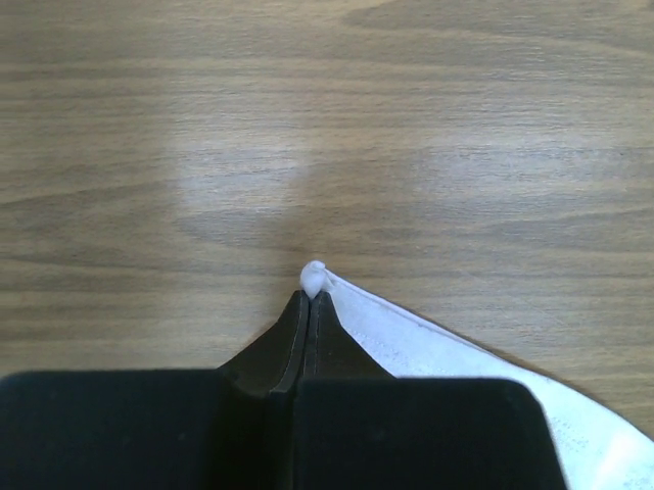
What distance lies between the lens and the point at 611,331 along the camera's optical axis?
0.155 m

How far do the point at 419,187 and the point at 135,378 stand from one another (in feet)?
0.404

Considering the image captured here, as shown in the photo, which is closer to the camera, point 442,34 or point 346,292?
point 442,34

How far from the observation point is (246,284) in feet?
0.500

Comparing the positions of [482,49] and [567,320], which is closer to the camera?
[482,49]

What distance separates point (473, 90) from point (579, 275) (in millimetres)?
80

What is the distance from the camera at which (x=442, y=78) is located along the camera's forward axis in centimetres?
13.3

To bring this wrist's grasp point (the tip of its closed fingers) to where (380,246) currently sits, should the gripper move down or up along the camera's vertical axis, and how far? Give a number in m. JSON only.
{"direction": "up", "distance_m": 0.020}

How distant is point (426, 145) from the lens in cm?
13.8

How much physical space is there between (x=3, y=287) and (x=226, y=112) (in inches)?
4.42

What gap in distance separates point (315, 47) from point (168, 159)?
2.51 inches

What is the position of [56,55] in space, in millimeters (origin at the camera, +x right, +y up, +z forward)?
(-92, 65, 133)

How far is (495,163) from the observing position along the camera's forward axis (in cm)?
14.0

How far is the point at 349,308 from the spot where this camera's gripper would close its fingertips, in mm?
15

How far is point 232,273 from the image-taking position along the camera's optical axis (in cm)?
15.1

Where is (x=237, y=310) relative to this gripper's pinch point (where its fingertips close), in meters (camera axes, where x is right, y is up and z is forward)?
(-0.029, -0.005, 0.006)

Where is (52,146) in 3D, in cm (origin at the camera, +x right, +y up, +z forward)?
(-9.8, 3.7, 14.0)

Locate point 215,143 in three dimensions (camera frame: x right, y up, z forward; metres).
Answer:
(-0.040, 0.037, 0.139)

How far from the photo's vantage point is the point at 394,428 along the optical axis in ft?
0.102

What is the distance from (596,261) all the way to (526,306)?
0.098ft

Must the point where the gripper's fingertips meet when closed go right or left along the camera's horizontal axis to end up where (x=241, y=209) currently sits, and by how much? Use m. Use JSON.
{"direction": "left", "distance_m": 0.026}

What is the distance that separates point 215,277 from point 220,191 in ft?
0.107

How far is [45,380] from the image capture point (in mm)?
34

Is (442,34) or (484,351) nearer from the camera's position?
(442,34)

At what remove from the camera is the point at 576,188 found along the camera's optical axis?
14.1 cm
